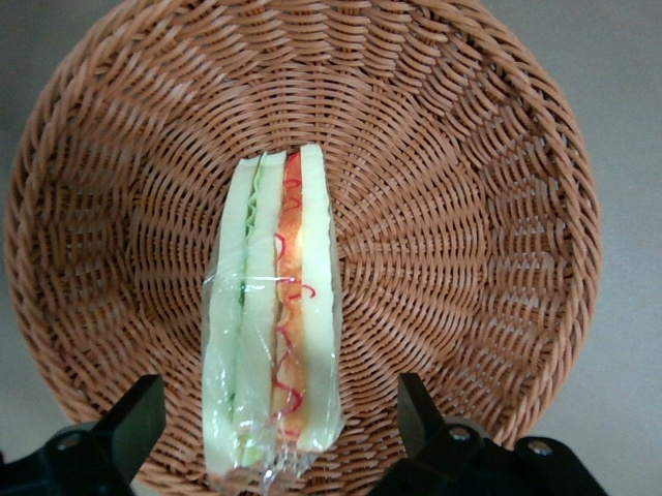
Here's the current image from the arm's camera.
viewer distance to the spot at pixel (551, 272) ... 20.7 centimetres
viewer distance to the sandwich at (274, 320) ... 15.6 centimetres
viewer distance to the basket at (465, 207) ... 23.2 centimetres
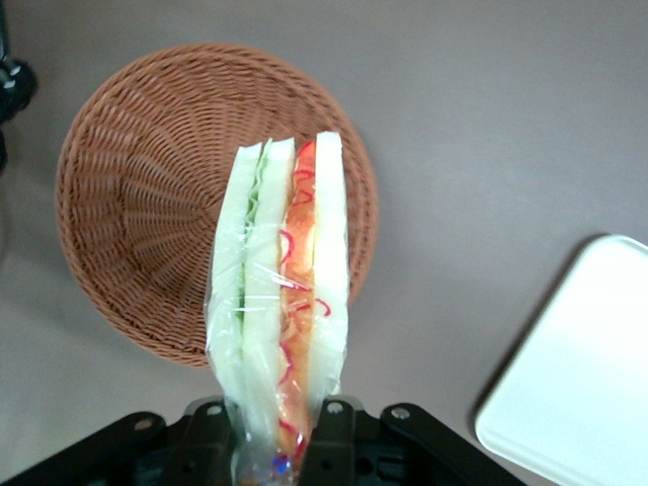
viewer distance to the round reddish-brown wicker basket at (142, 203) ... 39.3 centimetres
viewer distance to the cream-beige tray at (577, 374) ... 41.6 centimetres
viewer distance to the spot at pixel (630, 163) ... 37.7 centimetres
